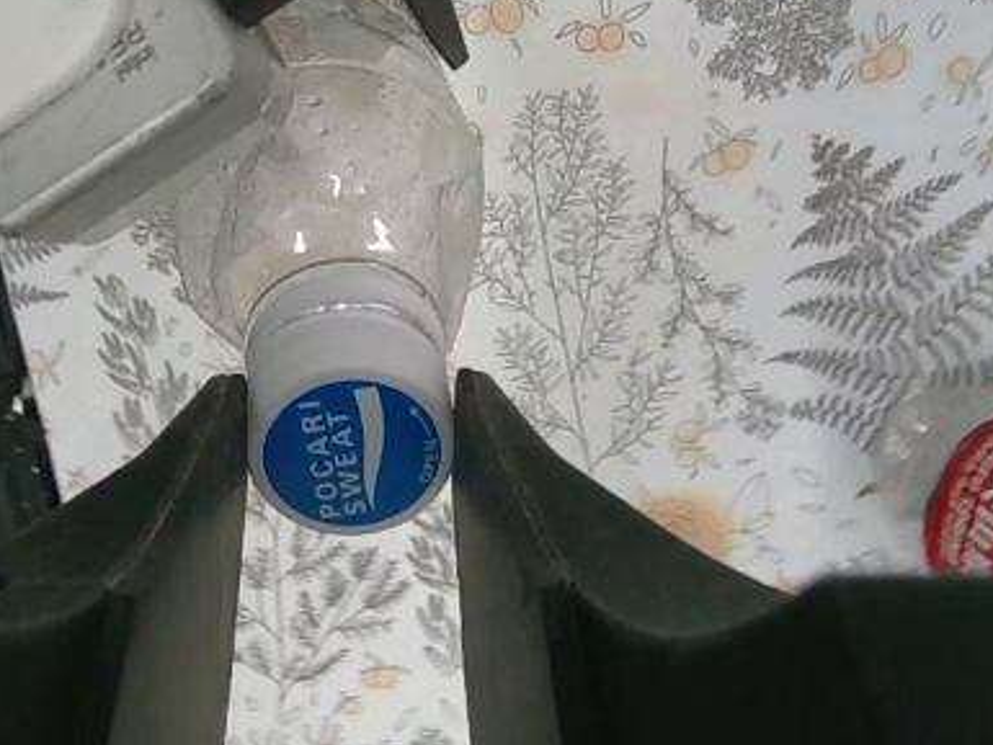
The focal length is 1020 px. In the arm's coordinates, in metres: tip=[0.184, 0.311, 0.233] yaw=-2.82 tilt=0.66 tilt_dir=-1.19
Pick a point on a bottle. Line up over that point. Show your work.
Bottle: at (323, 246)
Spot straight below the gripper: (352, 394)
Offset right in the image ≈ -0.007 m
Offset up in the image ≈ 0.017 m
Image right, in the arm's axes = (cos(yaw), sin(yaw)) = (cos(-2.82), sin(-2.82)) = (-0.949, -0.316)
Image up, in the arm's axes = (-sin(yaw), cos(yaw)) = (0.316, -0.949)
Move = offset right * image right + offset up * image up = -0.007 * (-0.949, -0.316) + 0.017 * (0.316, -0.949) = (0.012, -0.014) m
New position = tip + move = (0.184, 0.311) + (0.012, -0.014) = (0.196, 0.297) m
Distance to move = sqrt(0.012^2 + (-0.014)^2) = 0.018 m
Lined up to begin with (within 0.02 m)? 0.018 < 0.02, so yes
